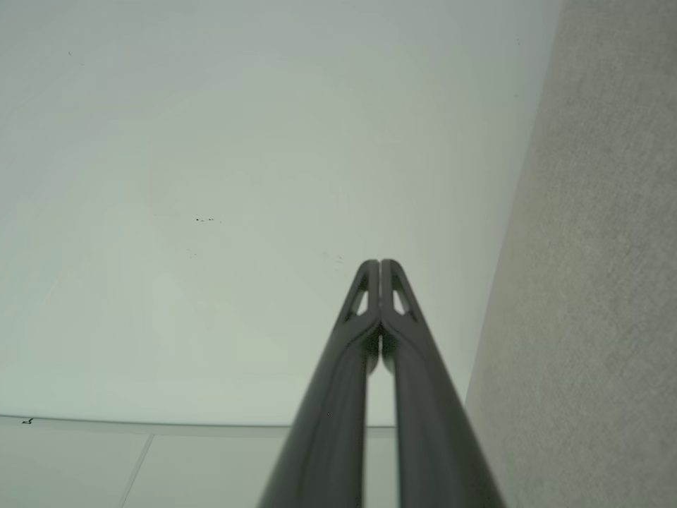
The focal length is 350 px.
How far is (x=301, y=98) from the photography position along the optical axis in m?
0.517

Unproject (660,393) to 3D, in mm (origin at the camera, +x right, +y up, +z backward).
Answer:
(156, -68, -146)

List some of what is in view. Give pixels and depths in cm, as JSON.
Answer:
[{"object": "grey cloth", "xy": [666, 282], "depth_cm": 14.3}]

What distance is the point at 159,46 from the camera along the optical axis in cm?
50.0

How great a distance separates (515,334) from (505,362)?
0.050m

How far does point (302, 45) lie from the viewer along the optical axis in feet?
1.583

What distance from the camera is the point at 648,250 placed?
0.509 ft

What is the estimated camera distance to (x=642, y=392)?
0.157m

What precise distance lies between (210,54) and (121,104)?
0.521 feet

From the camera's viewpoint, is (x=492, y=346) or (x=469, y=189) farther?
(x=469, y=189)

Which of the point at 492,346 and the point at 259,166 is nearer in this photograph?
the point at 492,346

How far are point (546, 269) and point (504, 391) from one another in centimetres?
17.4

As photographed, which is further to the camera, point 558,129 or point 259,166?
point 259,166

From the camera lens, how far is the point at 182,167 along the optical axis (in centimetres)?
57.6

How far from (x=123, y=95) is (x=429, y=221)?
0.512 m

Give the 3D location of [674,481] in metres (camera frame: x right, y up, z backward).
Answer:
(0.156, -0.107, -0.137)

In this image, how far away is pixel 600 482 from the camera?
7.45 inches

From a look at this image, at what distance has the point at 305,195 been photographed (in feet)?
1.911
